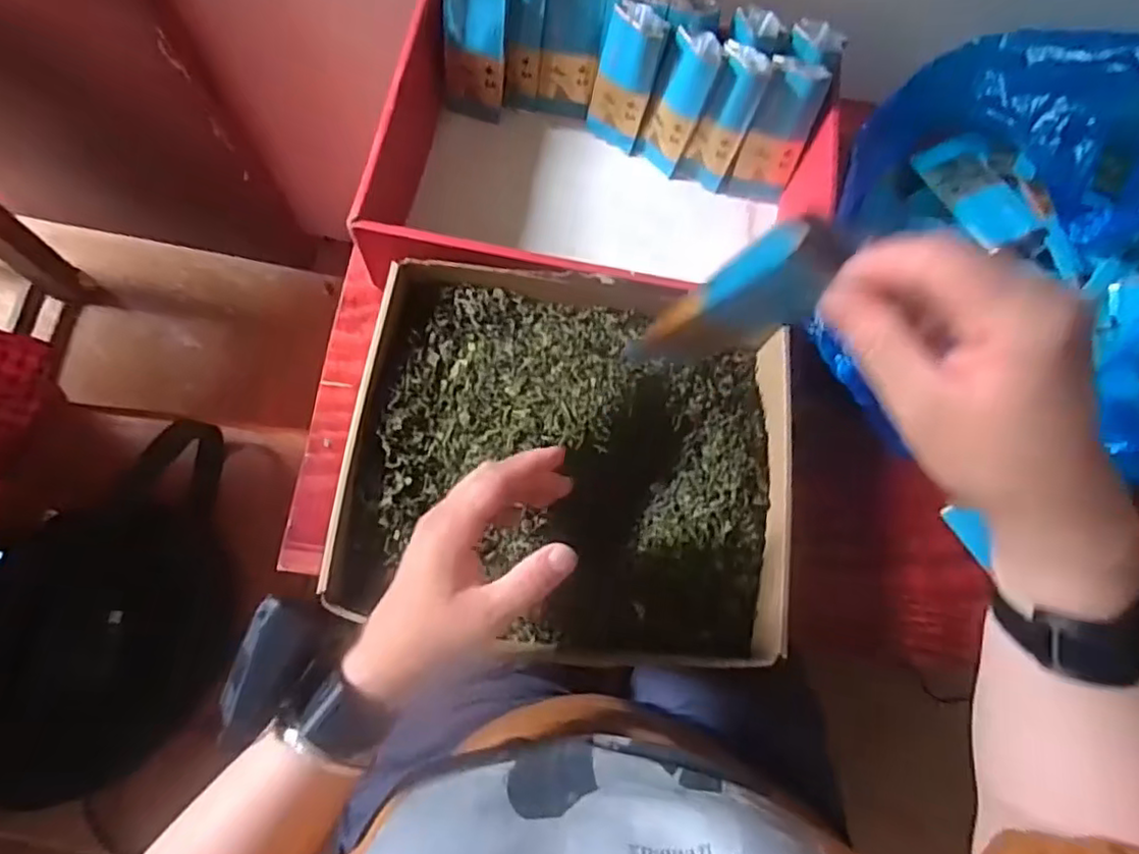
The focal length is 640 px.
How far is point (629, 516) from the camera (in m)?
0.466
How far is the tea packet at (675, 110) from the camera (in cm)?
61.7
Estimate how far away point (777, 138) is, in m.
0.606
